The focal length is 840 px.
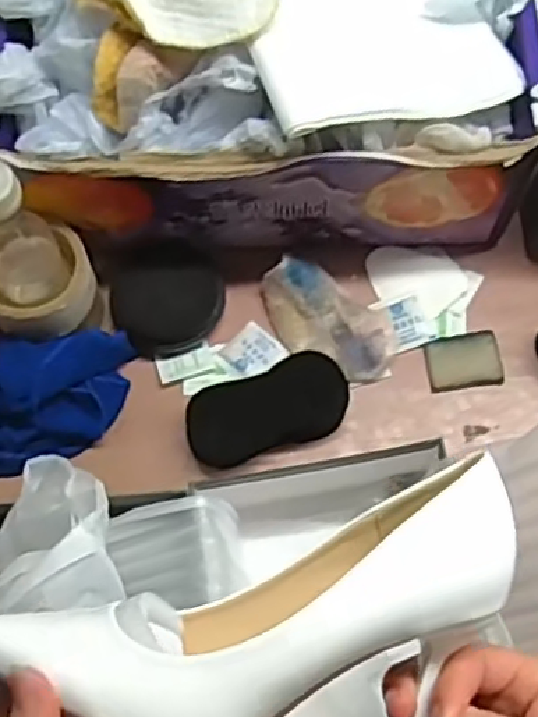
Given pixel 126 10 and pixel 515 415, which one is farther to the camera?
pixel 515 415

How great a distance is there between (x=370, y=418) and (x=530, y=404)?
0.420 feet

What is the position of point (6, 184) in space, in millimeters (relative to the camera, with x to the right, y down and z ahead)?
(-170, -112, 549)

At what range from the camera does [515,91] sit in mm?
603

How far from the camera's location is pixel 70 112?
1.983ft

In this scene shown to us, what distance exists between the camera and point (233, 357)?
2.272 feet

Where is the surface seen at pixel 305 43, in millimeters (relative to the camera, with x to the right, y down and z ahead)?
(25, -214, 588)

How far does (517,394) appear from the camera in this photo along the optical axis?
67.5 cm

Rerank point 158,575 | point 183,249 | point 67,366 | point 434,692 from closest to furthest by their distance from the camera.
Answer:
point 434,692 → point 158,575 → point 67,366 → point 183,249

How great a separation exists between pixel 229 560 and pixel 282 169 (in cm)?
27.6

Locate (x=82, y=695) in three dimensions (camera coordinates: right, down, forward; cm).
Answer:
(-7.2, 13.0, 31.5)

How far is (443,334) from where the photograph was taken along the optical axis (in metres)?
0.694

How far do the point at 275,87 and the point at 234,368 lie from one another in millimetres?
226

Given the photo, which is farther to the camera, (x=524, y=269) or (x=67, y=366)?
(x=524, y=269)

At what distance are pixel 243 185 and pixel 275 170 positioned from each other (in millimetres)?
35

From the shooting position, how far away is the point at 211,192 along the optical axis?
63.9 centimetres

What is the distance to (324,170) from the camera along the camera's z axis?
24.13 inches

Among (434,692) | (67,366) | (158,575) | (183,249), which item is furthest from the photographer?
(183,249)

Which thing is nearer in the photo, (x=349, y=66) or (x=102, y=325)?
(x=349, y=66)

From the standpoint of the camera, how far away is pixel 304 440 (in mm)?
673

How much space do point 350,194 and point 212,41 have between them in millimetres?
149

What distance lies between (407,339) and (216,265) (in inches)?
6.66

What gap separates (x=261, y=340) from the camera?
2.285 ft
